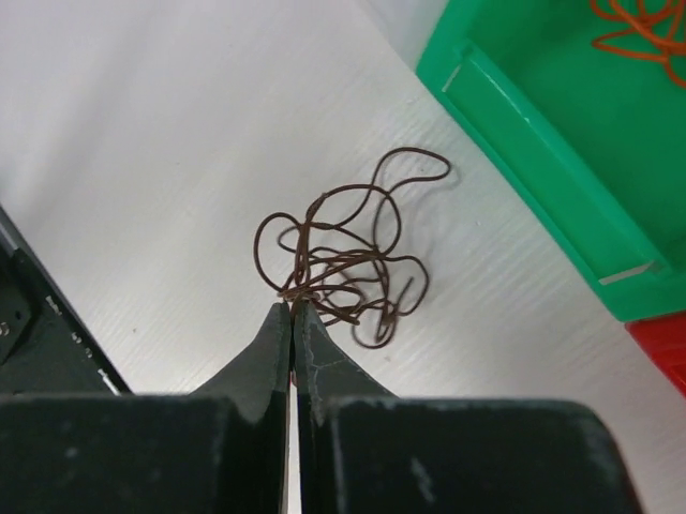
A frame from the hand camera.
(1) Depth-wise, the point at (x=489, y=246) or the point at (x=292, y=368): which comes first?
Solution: the point at (x=292, y=368)
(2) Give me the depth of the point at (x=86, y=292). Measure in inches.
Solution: about 11.9 inches
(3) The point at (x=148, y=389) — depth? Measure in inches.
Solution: about 11.3 inches
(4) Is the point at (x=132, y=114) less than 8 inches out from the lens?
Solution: no
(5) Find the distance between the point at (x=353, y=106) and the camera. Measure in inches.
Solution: about 8.9 inches
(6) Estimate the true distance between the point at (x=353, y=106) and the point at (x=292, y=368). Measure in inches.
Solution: about 6.5 inches
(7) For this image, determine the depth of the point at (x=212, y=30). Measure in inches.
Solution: about 9.9 inches
